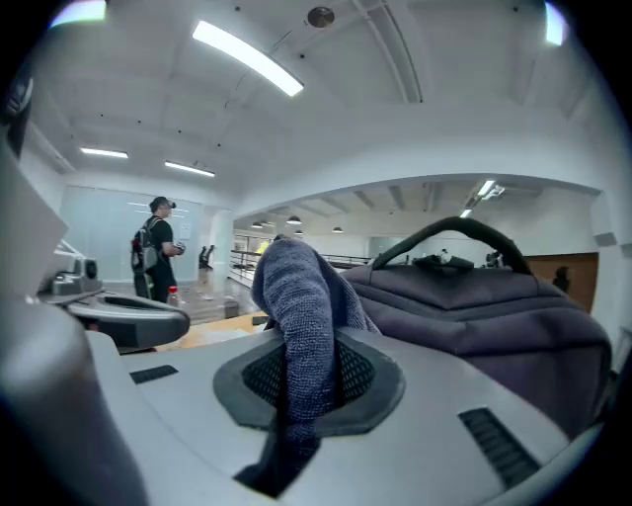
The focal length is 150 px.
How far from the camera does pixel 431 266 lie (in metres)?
0.129

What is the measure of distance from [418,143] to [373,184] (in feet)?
2.785

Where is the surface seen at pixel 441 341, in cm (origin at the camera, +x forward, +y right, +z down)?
(7.9, 9.4, 6.6)

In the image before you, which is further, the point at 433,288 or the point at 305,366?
the point at 433,288

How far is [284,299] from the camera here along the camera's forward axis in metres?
0.084

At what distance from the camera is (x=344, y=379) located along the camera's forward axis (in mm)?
72

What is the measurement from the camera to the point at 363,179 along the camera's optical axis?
1996mm

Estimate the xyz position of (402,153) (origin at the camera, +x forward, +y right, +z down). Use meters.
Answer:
(1.645, 1.205, -1.317)

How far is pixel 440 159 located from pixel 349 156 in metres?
1.329

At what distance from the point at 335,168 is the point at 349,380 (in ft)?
8.710

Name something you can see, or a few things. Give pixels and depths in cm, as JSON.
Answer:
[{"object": "blue-grey knitted cloth", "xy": [295, 295], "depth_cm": 8.3}]

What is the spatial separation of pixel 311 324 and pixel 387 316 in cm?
6.4

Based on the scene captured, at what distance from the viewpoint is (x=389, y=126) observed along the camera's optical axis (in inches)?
66.58

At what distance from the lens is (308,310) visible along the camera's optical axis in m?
0.079

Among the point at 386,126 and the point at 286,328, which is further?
the point at 386,126

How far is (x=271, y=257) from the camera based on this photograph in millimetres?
99

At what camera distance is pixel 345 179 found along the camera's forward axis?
217.8 centimetres

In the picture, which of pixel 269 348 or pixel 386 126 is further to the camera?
pixel 386 126
